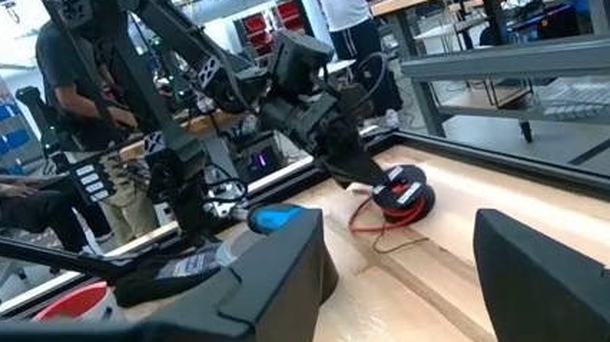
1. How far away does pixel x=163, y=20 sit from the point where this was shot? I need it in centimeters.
63.3
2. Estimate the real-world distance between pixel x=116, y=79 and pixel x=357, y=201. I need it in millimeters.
389
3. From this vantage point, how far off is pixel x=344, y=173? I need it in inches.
22.3
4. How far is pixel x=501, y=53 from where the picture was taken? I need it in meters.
1.600
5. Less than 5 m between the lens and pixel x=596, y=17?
yes
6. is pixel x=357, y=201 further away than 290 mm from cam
yes
